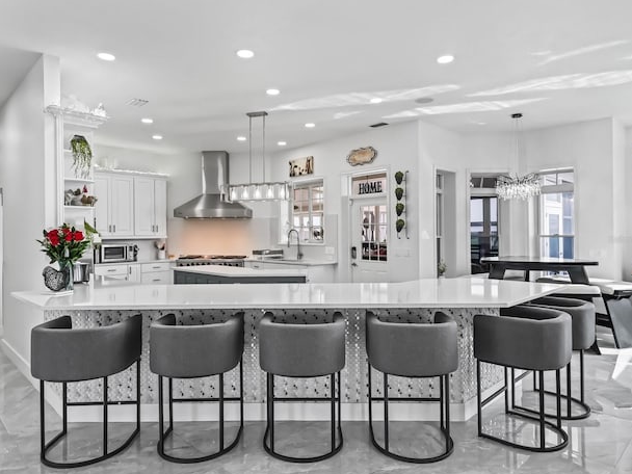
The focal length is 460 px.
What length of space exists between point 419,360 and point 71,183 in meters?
3.28

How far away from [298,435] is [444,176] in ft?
16.1

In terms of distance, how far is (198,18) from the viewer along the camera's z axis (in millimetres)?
3163

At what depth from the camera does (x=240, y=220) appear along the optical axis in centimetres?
830

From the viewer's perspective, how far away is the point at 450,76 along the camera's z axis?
171 inches

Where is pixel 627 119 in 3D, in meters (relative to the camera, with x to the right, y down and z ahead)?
(4.05, -1.53, 5.96)

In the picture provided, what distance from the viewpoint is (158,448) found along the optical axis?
2705 mm

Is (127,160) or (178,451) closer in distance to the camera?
(178,451)

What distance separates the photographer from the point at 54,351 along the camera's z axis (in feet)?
8.21

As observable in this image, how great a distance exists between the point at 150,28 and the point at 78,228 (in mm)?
1805

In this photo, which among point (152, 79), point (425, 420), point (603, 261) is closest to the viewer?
point (425, 420)

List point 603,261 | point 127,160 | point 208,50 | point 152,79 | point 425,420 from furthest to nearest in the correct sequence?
point 127,160, point 603,261, point 152,79, point 208,50, point 425,420

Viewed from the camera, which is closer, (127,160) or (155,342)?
(155,342)

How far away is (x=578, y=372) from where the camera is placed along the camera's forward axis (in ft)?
13.6

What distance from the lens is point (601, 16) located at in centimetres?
319

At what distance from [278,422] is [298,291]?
90 cm

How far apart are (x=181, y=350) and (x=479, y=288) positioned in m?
2.13

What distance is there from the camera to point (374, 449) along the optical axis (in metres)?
2.72

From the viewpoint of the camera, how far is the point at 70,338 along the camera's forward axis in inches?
98.7

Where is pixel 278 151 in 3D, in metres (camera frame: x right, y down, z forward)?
(-0.67, -1.50, 8.00)

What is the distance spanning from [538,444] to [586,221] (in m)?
4.41

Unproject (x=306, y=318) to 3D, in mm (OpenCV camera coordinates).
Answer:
(-68, 562, 3142)

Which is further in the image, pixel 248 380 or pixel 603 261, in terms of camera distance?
pixel 603 261
